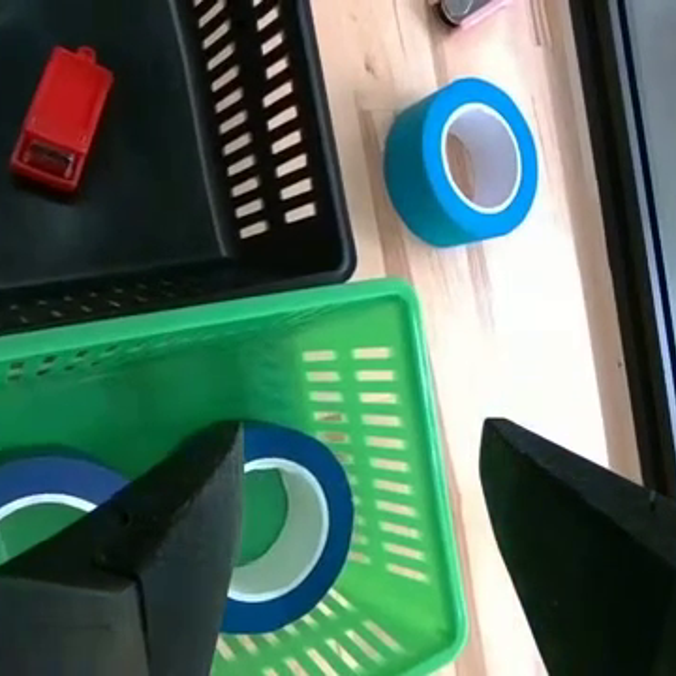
Input: To push the blue tape roll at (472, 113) off the farther of the photo's left and right edges, which side of it do I poke, left or right?
Output: right
Input: If the gripper closed right now aiming at the blue tape roll, on which side of the gripper, from the camera's view, would the blue tape roll be left behind, left or right?
Output: right
